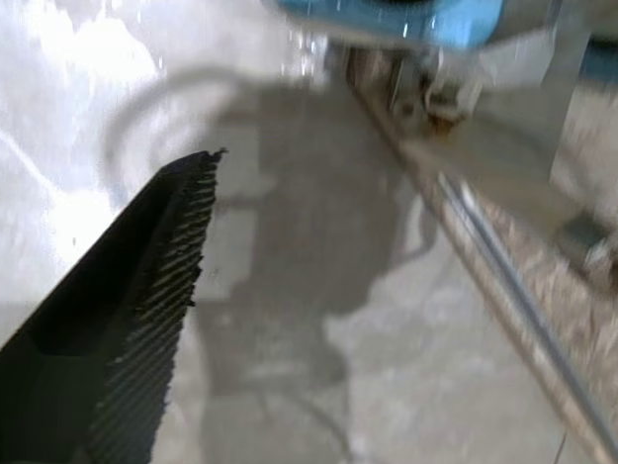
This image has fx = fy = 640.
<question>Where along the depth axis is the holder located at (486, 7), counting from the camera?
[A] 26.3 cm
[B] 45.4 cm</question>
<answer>A</answer>
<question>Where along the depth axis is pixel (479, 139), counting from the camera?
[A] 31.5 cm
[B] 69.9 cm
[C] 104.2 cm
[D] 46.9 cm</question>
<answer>A</answer>
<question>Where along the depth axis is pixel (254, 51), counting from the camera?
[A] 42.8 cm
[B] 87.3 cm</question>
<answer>A</answer>
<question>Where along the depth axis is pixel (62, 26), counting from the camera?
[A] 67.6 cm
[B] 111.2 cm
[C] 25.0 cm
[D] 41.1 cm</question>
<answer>D</answer>
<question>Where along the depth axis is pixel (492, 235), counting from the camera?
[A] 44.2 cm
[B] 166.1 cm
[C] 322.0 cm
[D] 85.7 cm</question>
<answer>A</answer>
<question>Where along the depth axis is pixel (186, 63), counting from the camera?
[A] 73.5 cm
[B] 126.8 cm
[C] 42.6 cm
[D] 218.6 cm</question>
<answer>C</answer>
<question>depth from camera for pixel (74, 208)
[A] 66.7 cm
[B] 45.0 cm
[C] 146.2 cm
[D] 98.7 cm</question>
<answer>B</answer>
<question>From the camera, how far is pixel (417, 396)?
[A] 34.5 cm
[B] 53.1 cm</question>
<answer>B</answer>
